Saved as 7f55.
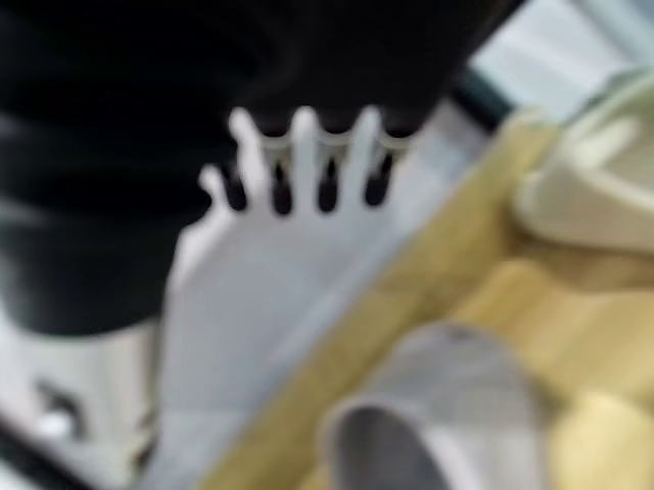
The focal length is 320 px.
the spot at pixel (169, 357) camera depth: 16.5 inches
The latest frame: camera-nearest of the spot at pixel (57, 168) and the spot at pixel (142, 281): the spot at pixel (57, 168)
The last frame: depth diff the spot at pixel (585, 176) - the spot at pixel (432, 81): 4.9 inches
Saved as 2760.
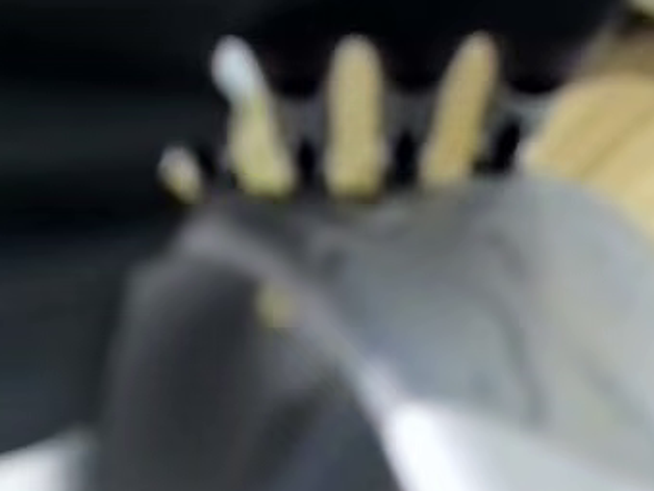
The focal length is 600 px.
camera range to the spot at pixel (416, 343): 3.0 inches
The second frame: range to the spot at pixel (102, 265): 3.0 inches
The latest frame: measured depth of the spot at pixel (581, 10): 3.2 inches
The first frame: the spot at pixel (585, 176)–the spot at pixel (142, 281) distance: 10.1 inches
